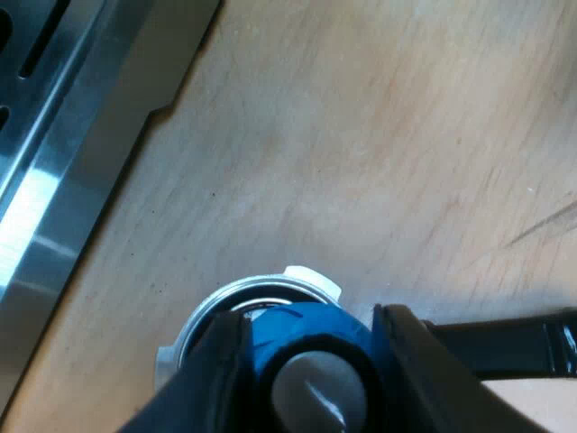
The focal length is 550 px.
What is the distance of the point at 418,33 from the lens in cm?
26.0

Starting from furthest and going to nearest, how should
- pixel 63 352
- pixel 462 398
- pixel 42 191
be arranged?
pixel 63 352 > pixel 42 191 > pixel 462 398

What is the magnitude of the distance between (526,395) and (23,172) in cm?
20.9

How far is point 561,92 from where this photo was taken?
25.2 centimetres

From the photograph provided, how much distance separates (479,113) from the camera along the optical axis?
251 mm

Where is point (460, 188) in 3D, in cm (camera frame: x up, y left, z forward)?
(1.9, -7.3, 24.4)

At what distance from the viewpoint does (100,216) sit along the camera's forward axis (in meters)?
0.24

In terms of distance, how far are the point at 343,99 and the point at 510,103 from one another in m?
0.08

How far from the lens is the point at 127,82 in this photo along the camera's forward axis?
20.8cm

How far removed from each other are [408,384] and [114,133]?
6.34 inches

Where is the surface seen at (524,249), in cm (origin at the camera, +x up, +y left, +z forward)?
(-0.8, -9.8, 23.7)

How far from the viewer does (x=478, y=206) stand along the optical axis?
24.2 centimetres

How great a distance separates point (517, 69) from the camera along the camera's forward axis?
255 mm

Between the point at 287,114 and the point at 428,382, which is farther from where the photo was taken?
the point at 287,114

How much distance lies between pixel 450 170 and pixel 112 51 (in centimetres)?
14.8

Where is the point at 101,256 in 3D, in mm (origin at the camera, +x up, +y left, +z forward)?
(-12, 85, 240)

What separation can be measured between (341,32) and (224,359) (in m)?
0.21

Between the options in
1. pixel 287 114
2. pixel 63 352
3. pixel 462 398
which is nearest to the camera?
pixel 462 398

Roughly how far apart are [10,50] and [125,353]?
125 mm

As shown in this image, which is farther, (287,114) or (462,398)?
(287,114)

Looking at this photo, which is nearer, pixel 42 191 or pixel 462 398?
pixel 462 398

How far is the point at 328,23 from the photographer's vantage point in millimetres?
263

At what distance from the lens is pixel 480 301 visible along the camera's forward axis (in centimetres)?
23.2
